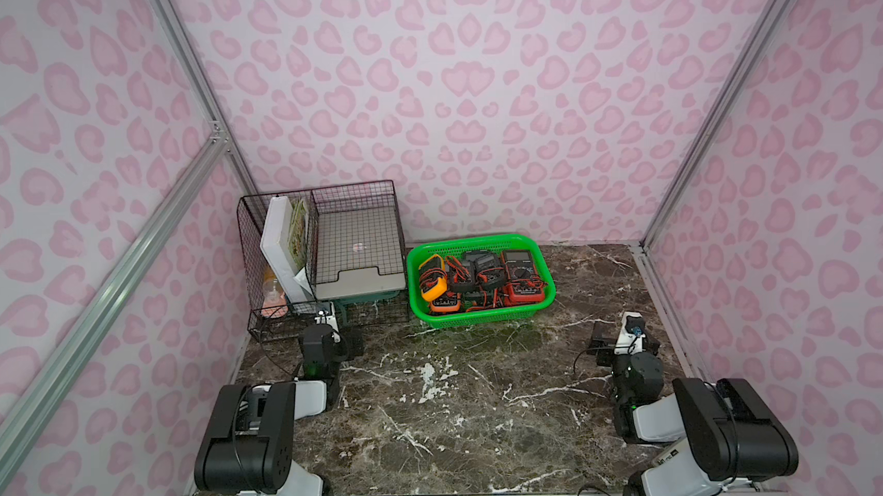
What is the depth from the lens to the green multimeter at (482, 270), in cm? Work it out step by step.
Actual size ~ 11.1 cm
Edge pixels: (461, 270), (504, 270)
Apparent size = 504 - 461 = 43 px
Focal length ~ 390 px
Distance = focal length * actual size / apparent size = 390 * 11.1 / 43 = 100.7 cm
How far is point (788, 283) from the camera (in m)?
0.782
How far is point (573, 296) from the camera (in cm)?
110.2
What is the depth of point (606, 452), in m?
0.834
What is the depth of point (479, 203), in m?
1.155
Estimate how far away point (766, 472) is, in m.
0.454
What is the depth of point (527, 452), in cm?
83.5
